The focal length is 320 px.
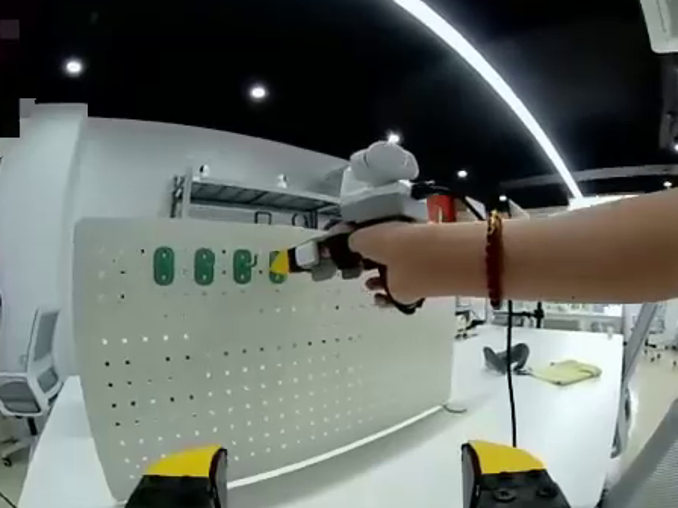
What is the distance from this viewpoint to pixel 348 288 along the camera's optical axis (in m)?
0.507

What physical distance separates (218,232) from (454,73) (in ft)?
10.251

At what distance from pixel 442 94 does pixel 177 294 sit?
345.5 cm

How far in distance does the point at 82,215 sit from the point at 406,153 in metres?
2.769

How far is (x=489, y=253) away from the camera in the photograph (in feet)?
0.614

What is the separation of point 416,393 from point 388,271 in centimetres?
45.1

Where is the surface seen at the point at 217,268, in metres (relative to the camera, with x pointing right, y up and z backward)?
(-0.152, -0.015, -0.380)

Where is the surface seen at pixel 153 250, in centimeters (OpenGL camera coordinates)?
(-21.6, 1.1, -33.1)

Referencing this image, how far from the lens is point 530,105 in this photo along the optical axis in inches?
113.41

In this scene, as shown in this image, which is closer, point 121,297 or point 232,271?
point 121,297

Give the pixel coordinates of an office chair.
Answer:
(32,369)

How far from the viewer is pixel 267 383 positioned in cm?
40.6

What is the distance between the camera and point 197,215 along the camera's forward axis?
8.719 feet

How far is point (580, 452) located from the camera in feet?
1.161

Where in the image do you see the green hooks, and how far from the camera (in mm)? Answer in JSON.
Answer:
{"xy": [205, 265], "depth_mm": 370}

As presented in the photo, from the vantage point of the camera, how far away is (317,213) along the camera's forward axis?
347.7 cm

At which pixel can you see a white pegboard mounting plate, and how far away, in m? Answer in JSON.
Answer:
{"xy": [285, 368], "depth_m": 0.427}

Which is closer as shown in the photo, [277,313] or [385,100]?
[277,313]

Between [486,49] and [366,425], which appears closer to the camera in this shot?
[366,425]

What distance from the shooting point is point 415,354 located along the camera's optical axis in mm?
605
